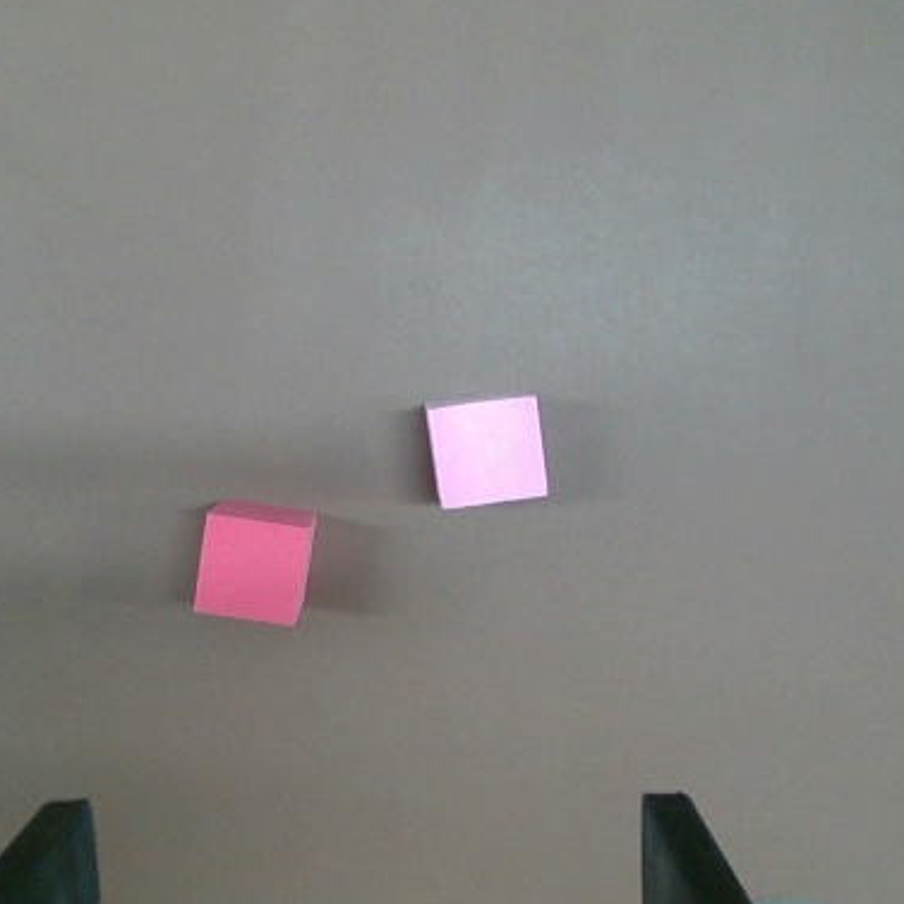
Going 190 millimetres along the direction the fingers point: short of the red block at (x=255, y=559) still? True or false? true
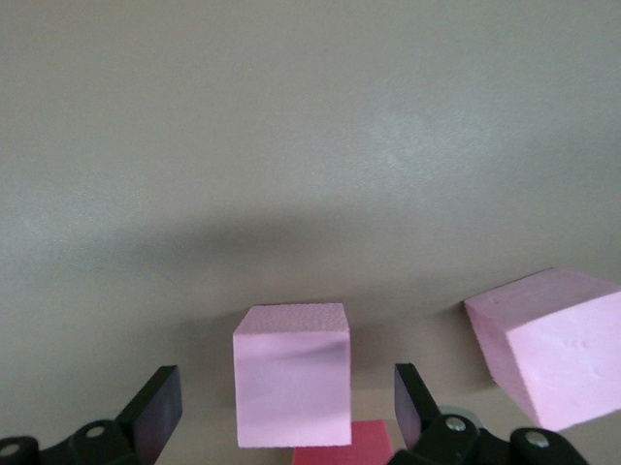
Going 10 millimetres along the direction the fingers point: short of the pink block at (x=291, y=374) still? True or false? true
